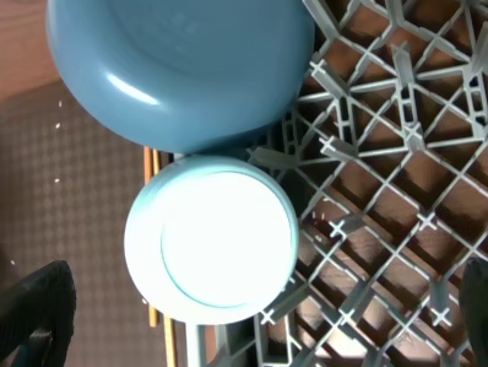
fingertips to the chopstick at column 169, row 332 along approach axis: 7.9 inches.
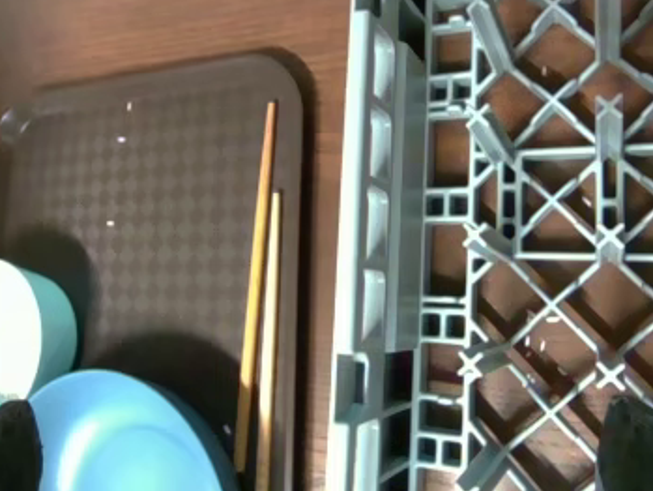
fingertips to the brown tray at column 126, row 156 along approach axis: 14.5 inches.
